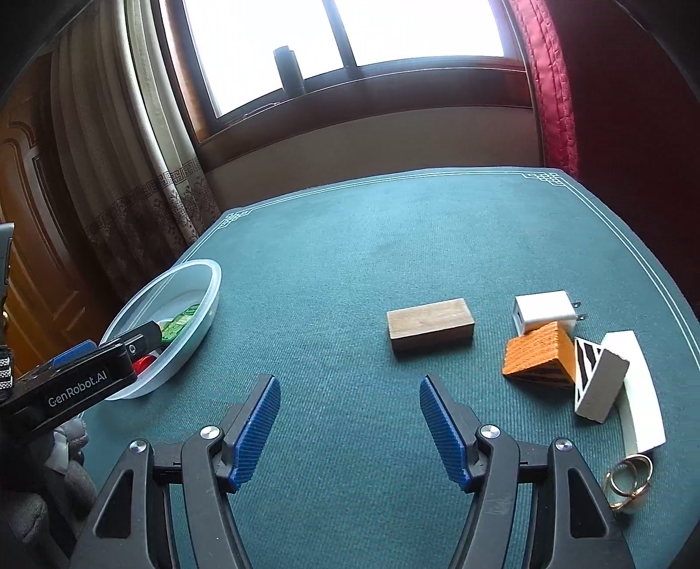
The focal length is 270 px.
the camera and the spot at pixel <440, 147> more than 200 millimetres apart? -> yes
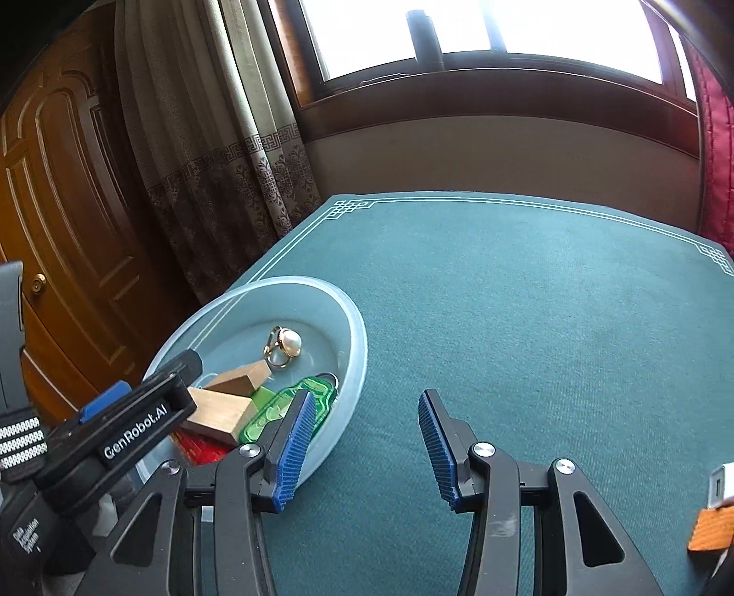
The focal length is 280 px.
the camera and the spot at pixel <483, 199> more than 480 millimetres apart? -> no
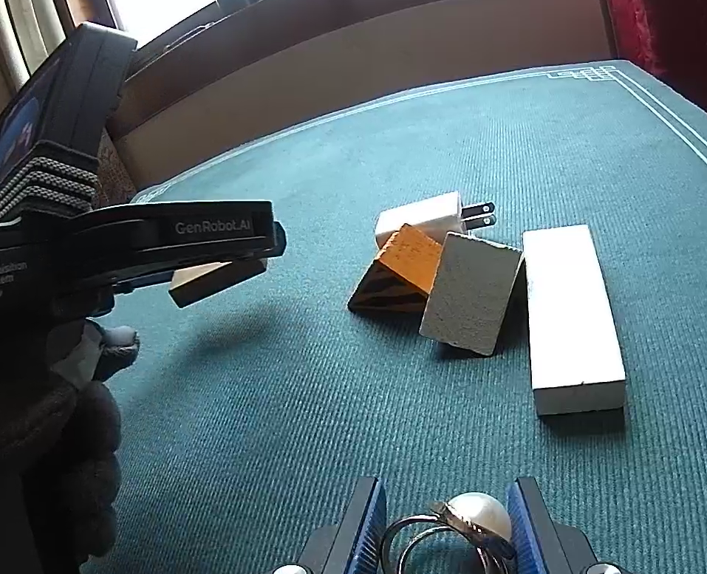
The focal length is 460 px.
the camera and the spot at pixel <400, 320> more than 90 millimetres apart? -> yes
